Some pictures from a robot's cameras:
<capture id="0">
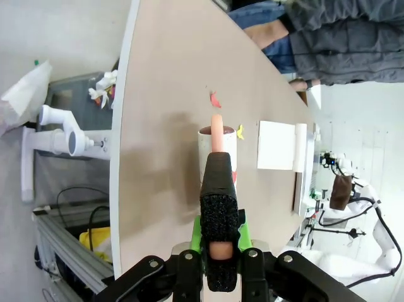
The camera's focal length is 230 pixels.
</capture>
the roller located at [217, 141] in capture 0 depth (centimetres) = 19.8
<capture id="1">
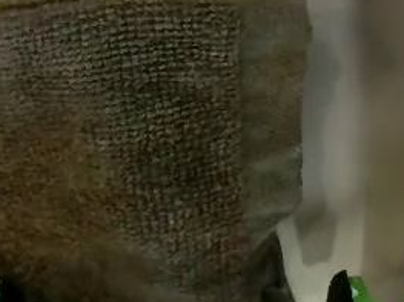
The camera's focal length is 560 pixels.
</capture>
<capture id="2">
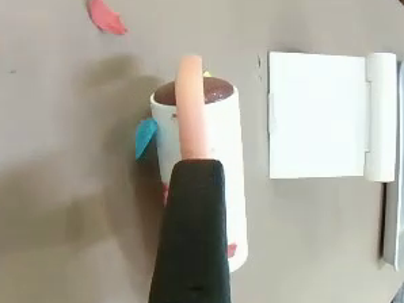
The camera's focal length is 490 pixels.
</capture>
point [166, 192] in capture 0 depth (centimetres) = 25.2
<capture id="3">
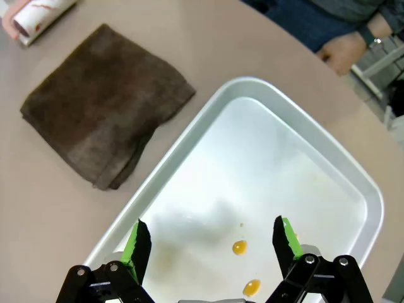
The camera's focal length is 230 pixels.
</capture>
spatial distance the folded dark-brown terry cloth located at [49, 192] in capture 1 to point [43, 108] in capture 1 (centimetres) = 2.1
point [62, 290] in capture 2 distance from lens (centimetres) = 22.0
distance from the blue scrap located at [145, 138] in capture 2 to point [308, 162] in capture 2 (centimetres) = 17.8
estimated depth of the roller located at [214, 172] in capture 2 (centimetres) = 17.7
